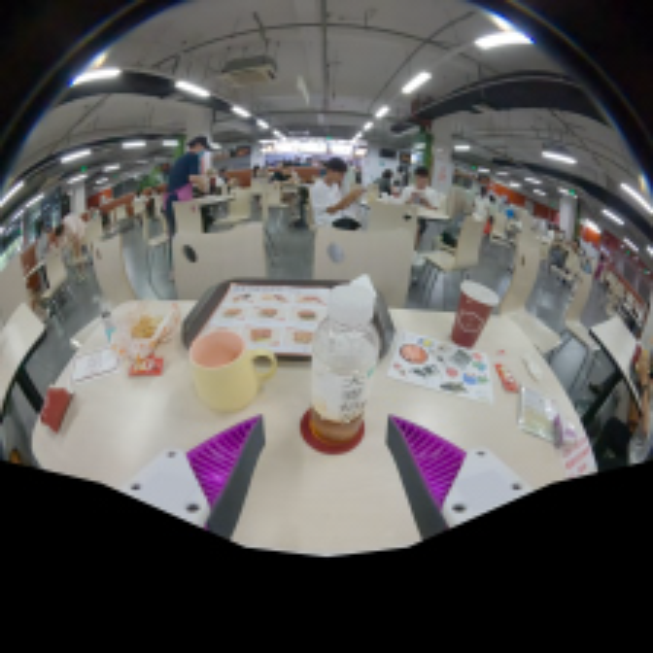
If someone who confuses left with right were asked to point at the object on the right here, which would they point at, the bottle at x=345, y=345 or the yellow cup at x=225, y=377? The yellow cup.
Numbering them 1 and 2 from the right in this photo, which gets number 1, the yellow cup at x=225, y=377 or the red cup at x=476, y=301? The red cup.
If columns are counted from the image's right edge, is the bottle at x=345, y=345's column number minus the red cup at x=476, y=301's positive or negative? Positive.
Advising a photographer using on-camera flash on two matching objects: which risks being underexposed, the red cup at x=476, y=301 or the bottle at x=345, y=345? The red cup.
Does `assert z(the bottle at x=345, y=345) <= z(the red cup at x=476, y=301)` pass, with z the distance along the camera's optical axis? Yes.
